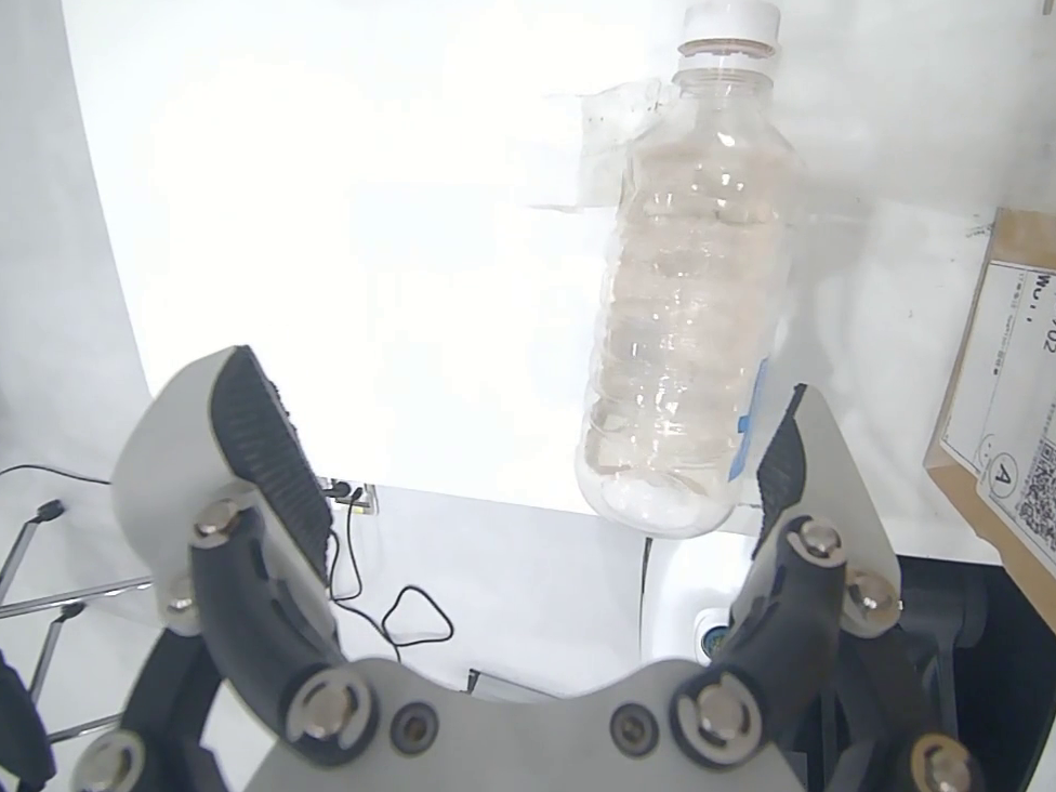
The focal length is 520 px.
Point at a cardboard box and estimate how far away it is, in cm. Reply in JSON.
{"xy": [1037, 408], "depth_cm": 15.4}
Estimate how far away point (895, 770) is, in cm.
6.2
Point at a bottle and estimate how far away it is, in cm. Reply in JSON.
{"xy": [704, 218], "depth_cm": 15.3}
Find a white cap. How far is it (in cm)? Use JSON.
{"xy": [724, 31], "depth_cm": 14.6}
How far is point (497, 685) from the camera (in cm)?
116.8
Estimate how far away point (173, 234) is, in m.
0.277
